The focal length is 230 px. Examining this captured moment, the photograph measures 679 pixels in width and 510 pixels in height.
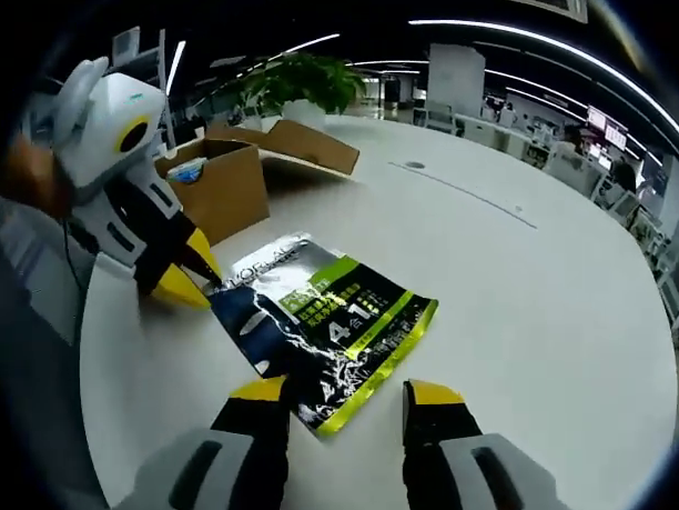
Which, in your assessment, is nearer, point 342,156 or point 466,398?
point 466,398

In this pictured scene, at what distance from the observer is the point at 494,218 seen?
271mm

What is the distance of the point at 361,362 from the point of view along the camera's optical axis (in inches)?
5.13

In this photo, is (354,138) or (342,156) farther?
(354,138)

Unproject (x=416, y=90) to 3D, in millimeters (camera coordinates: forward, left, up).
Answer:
(4403, -1797, 3996)

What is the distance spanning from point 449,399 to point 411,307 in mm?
89

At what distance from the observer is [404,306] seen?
6.42 inches

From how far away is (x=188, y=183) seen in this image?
0.185 meters

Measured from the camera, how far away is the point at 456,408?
6.9cm

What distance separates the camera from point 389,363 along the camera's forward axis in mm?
129

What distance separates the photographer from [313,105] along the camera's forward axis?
0.625 meters

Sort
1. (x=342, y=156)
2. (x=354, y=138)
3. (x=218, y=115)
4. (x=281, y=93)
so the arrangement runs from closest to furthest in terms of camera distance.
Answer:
1. (x=342, y=156)
2. (x=281, y=93)
3. (x=354, y=138)
4. (x=218, y=115)

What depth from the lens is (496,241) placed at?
0.228 metres

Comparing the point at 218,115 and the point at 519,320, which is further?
the point at 218,115

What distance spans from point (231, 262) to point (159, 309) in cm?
8.7

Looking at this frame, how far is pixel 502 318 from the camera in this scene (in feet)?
0.488

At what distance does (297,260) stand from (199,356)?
116 millimetres

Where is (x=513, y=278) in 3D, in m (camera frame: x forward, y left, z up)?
(0.182, -0.169, -0.020)

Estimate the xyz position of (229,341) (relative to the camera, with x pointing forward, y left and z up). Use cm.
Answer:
(14.4, 7.9, -6.0)

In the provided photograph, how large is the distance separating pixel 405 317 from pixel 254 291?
0.118 meters

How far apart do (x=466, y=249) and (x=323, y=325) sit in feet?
0.539

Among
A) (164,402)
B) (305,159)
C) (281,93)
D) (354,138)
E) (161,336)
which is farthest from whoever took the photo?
(354,138)

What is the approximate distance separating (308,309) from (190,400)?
108 millimetres
